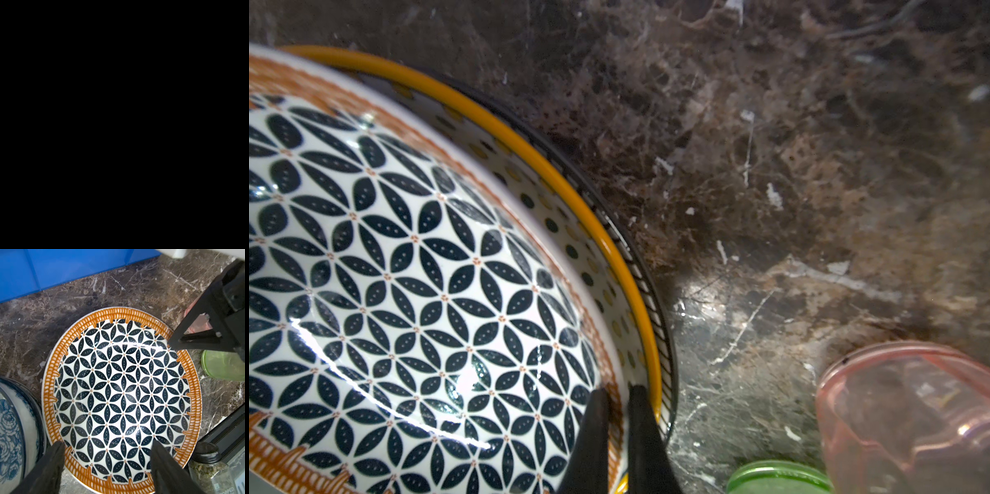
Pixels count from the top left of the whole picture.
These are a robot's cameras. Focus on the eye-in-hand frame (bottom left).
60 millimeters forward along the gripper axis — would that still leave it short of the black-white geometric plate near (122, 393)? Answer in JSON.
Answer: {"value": true}
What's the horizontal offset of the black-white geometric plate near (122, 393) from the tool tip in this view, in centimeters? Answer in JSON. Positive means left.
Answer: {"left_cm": -2.5}
